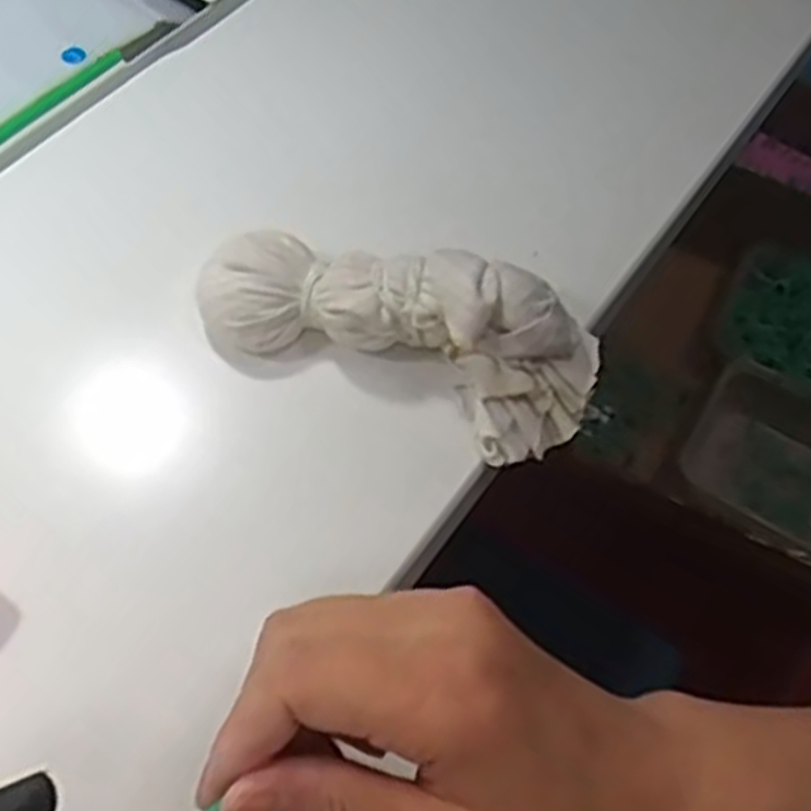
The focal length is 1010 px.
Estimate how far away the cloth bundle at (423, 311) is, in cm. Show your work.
Edges: (216, 250), (591, 404)
True size ≈ 15.8 cm
Apparent size = √((591 − 216)² + (404 − 250)²) = 405 px
Depth = focal length × true size / apparent size = 1010 × 15.8 / 405 = 39.4 cm
